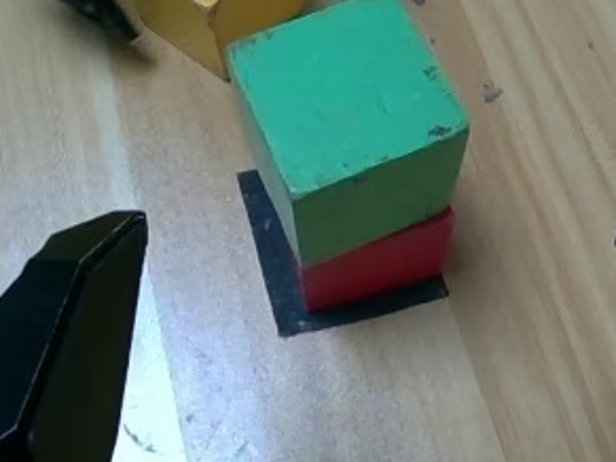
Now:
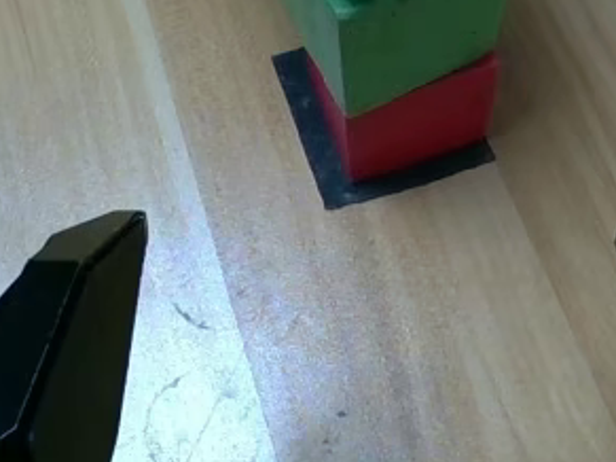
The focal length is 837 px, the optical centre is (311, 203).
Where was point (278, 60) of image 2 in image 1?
[243, 177]
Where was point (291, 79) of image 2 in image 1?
[254, 198]
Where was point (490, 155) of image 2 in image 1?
[444, 291]
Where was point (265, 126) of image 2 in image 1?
[226, 245]
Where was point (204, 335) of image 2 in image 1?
[150, 459]
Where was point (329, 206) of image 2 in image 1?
[282, 333]
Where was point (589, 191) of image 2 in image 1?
[537, 335]
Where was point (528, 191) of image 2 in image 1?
[478, 330]
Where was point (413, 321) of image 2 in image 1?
[357, 457]
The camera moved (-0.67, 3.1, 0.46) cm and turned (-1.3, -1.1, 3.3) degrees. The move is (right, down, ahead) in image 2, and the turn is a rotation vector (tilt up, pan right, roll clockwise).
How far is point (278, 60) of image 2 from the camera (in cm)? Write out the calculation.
Same point in image 1: (243, 177)
Lens distortion: small
Without the rotation = (243, 177) rotated by (1.3, 1.1, -3.3) degrees = (257, 162)
Disparity in y = 162 − 60 = 102 px
Pixels from centre = 162 − 203 = -41 px
Depth = (focal length × move down − pixels from centre × move ahead) / disparity = (837 × 3.1 − (-41) × 0.46) / 102 = (2594.7 − (-18.86)) / 102 = 2613.56 / 102 = 25.6 cm
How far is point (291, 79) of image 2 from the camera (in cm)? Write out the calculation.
Same point in image 1: (254, 198)
Lens distortion: small
Without the rotation = (254, 198) rotated by (1.3, 1.1, -3.3) degrees = (269, 182)
Disparity in y = 182 − 79 = 103 px
Pixels from centre = 182 − 203 = -21 px
Depth = (focal length × move down − pixels from centre × move ahead) / disparity = (837 × 3.1 − (-21) × 0.46) / 103 = (2594.7 − (-9.66)) / 103 = 2604.36 / 103 = 25.3 cm
